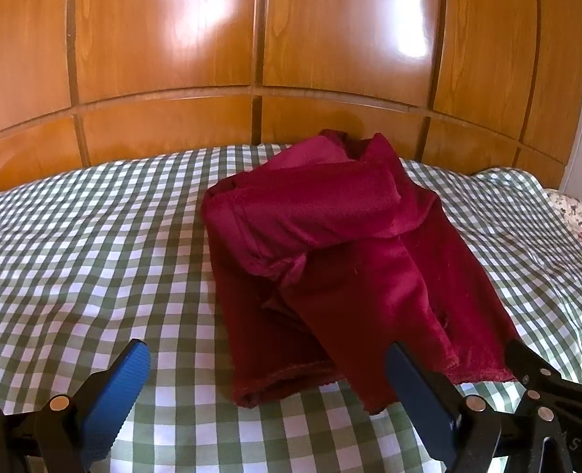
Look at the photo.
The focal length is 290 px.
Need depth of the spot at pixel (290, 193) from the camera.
Approximately 17.7 cm
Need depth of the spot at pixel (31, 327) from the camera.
Approximately 16.1 cm
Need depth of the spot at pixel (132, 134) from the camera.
Approximately 49.5 cm
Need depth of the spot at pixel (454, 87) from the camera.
Approximately 53.0 cm
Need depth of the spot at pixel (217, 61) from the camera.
Approximately 45.6 cm
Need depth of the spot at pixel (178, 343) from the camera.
Approximately 17.7 cm
